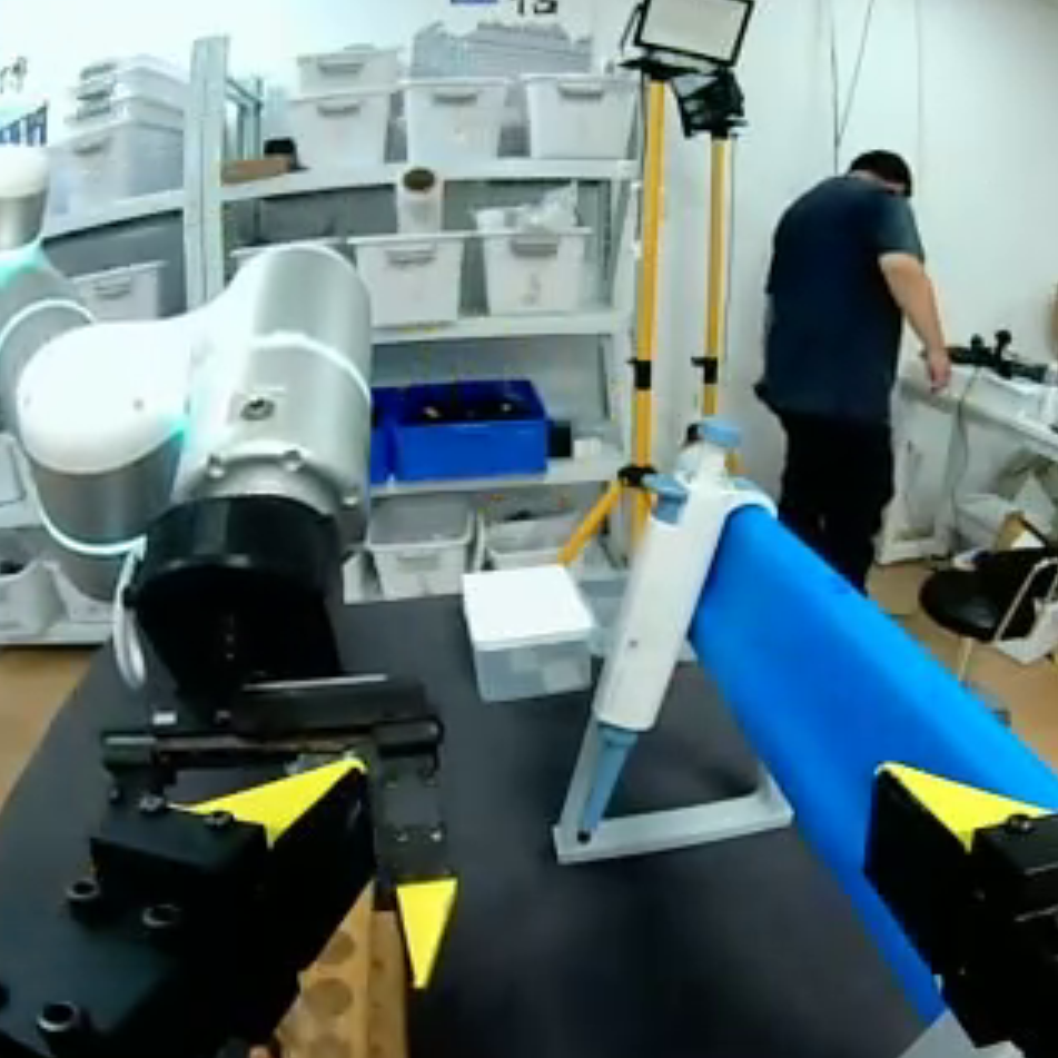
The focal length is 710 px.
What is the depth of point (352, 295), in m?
0.37
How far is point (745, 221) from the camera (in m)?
2.30
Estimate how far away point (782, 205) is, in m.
2.31
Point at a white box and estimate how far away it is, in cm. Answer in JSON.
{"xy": [532, 629], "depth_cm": 59.2}
